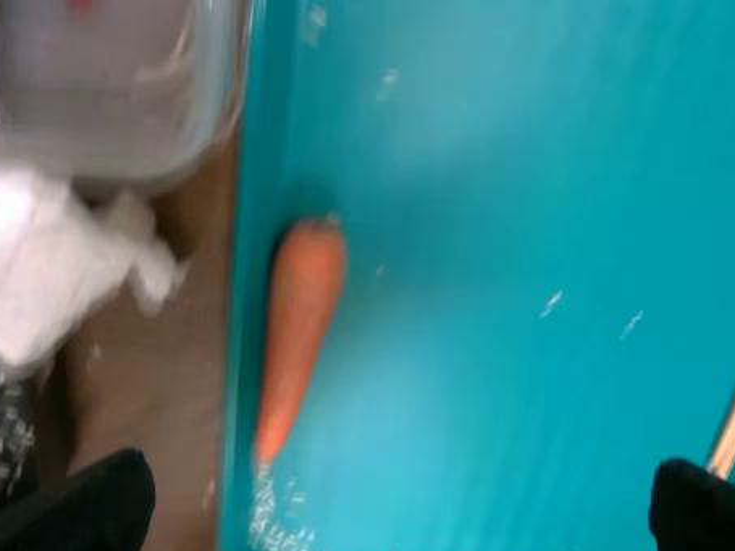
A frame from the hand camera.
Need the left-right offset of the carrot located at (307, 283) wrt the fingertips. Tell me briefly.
From here, 3.8 centimetres left.

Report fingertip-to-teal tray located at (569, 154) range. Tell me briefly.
About 18.4 centimetres.

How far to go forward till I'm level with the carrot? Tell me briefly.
Close to 12.3 centimetres.

